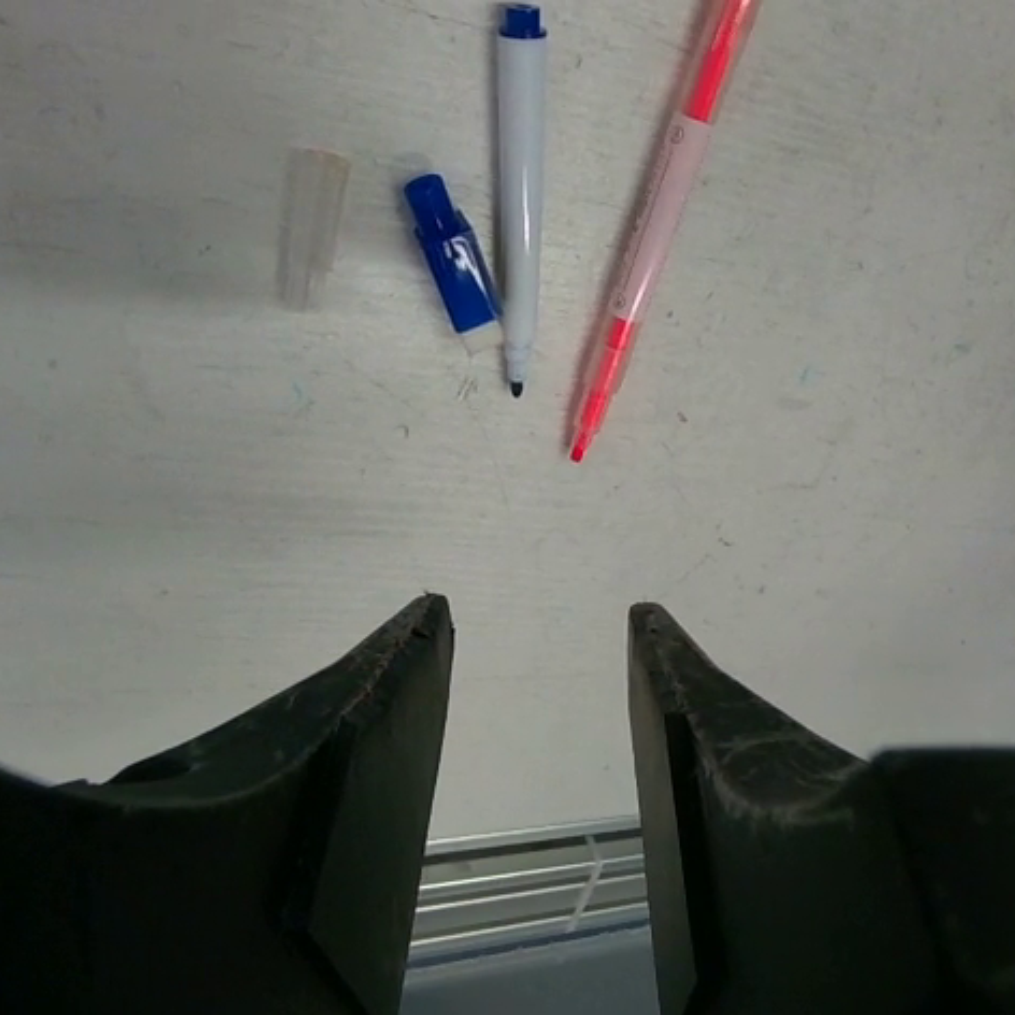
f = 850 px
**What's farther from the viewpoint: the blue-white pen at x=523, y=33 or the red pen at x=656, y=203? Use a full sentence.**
Of the pair the blue-white pen at x=523, y=33 and the red pen at x=656, y=203, the one farther out is the red pen.

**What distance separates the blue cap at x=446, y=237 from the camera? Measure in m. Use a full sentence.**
As far as I can tell, the blue cap at x=446, y=237 is 0.181 m from the camera.

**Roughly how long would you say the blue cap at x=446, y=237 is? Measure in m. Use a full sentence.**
Measured along its longest side, the blue cap at x=446, y=237 is about 0.034 m.

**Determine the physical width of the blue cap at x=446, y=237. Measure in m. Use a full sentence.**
The estimated width of the blue cap at x=446, y=237 is 0.012 m.

